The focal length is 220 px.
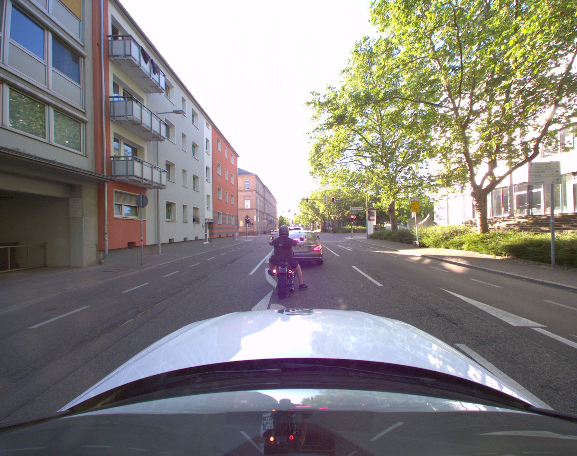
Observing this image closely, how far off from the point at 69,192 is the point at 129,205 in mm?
2604

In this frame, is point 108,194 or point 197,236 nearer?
point 108,194

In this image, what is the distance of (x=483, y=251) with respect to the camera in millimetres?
10140

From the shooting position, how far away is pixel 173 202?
15071 millimetres

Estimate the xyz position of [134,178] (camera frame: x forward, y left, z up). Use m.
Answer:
(10.03, 7.34, 2.22)

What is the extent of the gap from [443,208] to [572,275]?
98.5 feet

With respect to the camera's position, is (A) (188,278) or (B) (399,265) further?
(B) (399,265)

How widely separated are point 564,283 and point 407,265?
3972 mm

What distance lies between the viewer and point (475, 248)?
10635 mm

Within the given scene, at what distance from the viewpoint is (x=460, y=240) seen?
11.6 meters

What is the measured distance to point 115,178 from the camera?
32.7 ft

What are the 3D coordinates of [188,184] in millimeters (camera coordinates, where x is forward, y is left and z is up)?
(17310, 8329, 3352)

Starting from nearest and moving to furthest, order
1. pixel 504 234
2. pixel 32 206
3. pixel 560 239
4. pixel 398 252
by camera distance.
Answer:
pixel 560 239 → pixel 32 206 → pixel 504 234 → pixel 398 252

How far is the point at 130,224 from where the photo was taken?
1114 cm

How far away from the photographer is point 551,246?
7221 millimetres

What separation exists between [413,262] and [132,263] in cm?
1269

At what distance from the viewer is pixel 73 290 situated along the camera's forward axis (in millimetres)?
6075

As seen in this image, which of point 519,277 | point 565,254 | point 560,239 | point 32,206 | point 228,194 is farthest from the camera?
point 228,194

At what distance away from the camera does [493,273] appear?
23.3 feet

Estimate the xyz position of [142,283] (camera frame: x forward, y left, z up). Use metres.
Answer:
(6.66, 4.63, -1.72)

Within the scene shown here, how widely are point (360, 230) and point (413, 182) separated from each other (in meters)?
29.1

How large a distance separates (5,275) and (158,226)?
20.2ft

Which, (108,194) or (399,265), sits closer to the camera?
(399,265)
